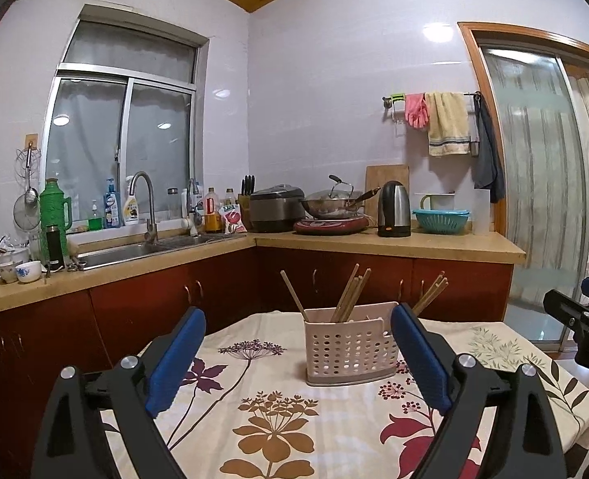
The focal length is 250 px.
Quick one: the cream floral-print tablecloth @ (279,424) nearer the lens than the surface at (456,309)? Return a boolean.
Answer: True
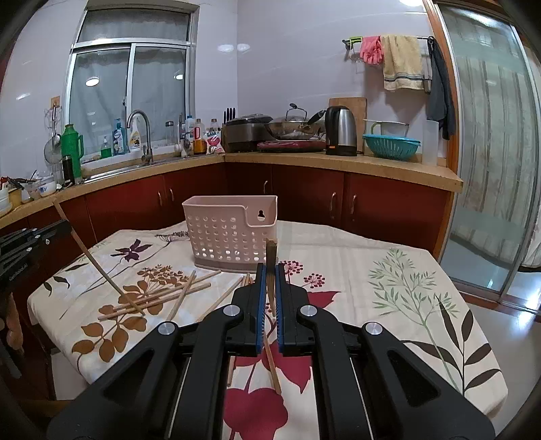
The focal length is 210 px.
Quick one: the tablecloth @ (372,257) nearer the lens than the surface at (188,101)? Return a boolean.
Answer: True
